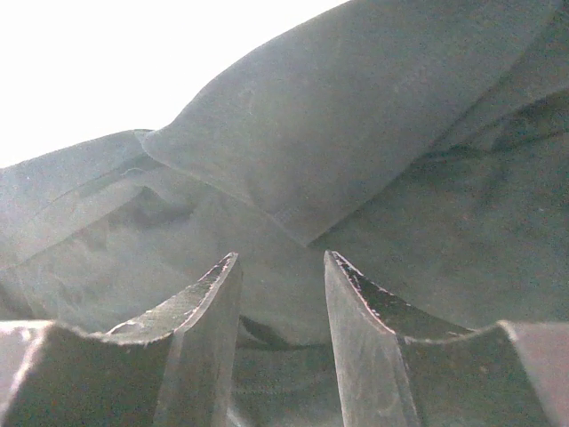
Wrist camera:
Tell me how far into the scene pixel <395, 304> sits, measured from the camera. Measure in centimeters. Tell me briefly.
I'd estimate 8.8cm.
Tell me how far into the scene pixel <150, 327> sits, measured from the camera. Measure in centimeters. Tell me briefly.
I'd estimate 7.3cm.
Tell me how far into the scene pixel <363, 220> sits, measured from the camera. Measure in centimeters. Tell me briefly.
I'd estimate 16.3cm.
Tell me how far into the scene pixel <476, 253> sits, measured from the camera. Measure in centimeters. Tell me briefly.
I'd estimate 14.1cm.
